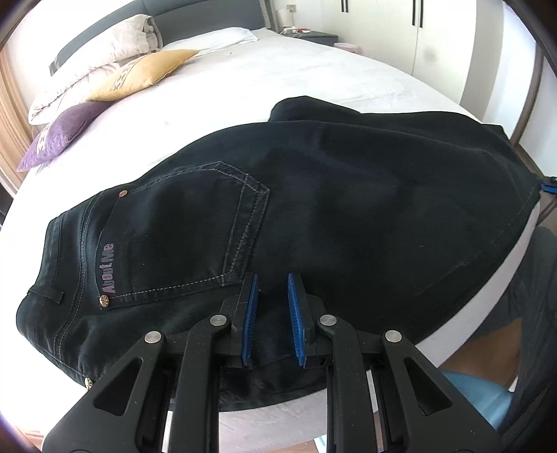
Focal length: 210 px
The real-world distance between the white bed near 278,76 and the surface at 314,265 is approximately 0.42 m.
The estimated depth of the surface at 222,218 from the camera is 0.15 m.
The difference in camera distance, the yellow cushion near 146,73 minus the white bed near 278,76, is 0.12 m.
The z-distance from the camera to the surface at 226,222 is 0.15 m.
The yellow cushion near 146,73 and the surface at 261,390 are 0.85 m apart.
